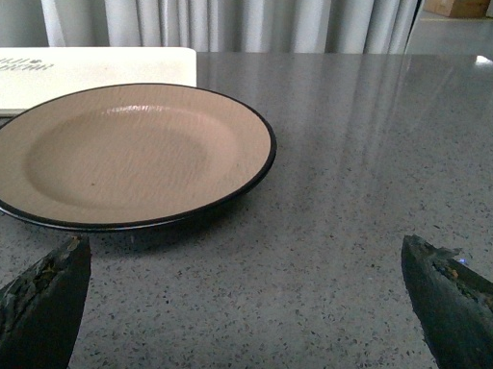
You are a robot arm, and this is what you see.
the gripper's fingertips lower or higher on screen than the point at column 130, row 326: higher
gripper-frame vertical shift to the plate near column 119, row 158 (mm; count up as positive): -95
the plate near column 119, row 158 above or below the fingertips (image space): above
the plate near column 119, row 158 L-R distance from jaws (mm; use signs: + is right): -84
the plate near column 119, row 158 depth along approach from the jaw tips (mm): 212
